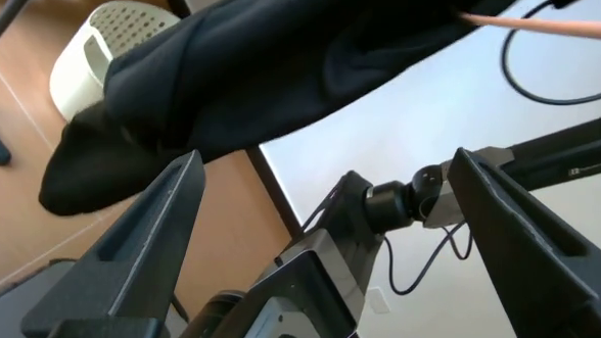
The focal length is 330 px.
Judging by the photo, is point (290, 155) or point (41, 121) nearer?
point (41, 121)

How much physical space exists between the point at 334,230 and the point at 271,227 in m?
1.19

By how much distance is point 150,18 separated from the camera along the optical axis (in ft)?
3.45

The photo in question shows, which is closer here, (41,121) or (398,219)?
(398,219)

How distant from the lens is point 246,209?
1.56m

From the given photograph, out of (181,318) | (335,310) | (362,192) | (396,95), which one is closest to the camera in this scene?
(335,310)

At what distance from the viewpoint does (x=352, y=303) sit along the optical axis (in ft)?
1.52

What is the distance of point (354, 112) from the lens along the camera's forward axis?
4.548ft

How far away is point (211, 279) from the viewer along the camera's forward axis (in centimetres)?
127.4

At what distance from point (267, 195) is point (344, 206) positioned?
1.18 meters

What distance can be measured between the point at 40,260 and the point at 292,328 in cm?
81.4

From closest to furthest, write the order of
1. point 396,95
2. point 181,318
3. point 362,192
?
point 362,192, point 181,318, point 396,95

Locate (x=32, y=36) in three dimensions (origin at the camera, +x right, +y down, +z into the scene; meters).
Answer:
(-0.805, -0.399, 1.008)

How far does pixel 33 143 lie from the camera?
91.6 centimetres

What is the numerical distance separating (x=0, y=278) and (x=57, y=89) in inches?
20.00

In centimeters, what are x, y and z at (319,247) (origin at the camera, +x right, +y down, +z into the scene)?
(2.6, 10.8, 45.4)

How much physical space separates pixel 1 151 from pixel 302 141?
3.394ft

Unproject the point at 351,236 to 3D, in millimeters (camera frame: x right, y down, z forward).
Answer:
(82, 110, 537)

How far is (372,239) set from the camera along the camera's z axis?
1.910 ft

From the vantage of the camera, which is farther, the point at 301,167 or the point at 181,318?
the point at 301,167

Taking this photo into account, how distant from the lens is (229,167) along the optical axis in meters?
1.55

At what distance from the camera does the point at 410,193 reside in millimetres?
560

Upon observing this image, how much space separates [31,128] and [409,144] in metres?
1.25
